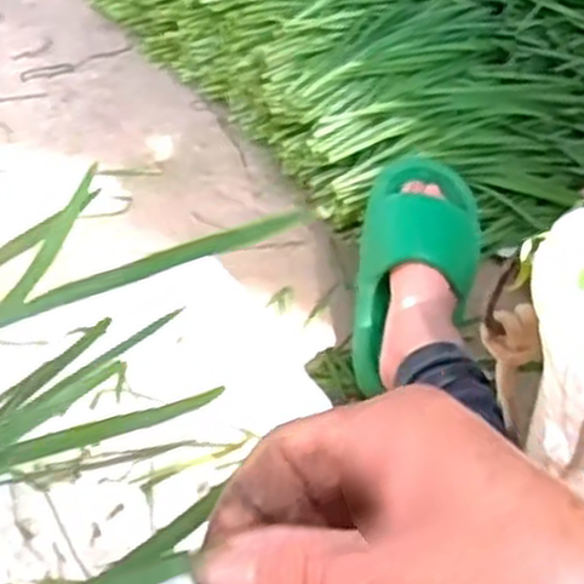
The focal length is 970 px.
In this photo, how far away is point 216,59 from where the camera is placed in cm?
116.5

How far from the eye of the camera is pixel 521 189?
1.082 m

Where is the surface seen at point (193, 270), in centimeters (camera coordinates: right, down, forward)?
(-8.3, -1.8, 82.3)

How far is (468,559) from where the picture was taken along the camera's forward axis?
249 millimetres

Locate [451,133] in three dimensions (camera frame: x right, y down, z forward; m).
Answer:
(0.180, -0.178, 1.081)

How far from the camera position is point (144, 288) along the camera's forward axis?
800mm

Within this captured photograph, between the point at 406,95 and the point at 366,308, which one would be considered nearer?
the point at 366,308

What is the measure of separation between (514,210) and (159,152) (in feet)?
1.449

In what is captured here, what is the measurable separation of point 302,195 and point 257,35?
0.618 ft

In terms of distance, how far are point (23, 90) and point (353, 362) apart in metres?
0.602

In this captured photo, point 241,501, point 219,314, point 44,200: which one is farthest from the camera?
point 44,200

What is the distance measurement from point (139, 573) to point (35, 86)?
105.9 cm

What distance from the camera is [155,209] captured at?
112.3 cm

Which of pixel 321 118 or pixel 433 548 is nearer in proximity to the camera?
pixel 433 548

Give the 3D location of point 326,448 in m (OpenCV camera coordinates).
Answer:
(0.010, 0.044, 0.274)

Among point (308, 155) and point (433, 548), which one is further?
point (308, 155)

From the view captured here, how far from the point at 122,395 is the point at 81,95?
0.624m

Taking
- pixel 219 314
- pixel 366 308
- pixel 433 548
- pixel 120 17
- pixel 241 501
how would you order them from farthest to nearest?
pixel 120 17
pixel 366 308
pixel 219 314
pixel 241 501
pixel 433 548

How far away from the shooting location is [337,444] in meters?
0.273

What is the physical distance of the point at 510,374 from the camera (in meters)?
0.713

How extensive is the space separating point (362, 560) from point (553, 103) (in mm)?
973

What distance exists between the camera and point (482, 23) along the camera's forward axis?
3.635 feet

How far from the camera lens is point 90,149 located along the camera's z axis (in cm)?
121.2
